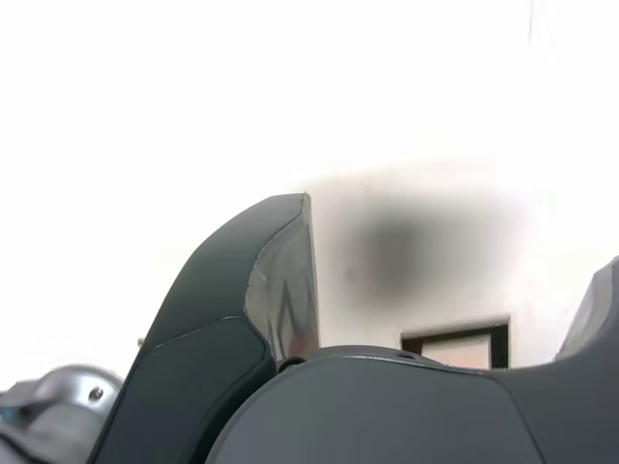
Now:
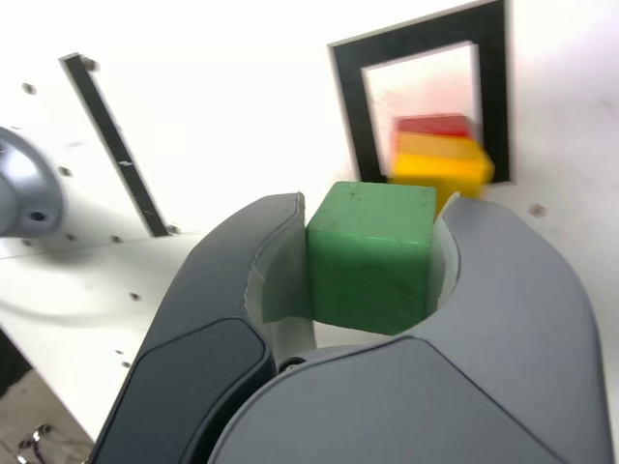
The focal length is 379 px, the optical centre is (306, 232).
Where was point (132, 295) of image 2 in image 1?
out of view
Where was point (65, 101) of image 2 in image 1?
hidden
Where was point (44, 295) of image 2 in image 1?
out of view
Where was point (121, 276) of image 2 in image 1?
out of view
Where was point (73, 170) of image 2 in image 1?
hidden
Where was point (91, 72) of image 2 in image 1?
hidden
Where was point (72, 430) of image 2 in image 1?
out of view
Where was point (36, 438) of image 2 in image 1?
out of view
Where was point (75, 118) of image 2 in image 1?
hidden
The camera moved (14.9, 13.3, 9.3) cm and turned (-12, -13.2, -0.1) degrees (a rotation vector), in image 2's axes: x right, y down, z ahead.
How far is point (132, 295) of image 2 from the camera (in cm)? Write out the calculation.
Same point in image 1: out of view, so can't triangulate
Depth by eye ≈ 37.8 cm
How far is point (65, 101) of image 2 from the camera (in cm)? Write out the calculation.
Same point in image 1: hidden, so can't triangulate
Depth by eye ≈ 28.4 cm
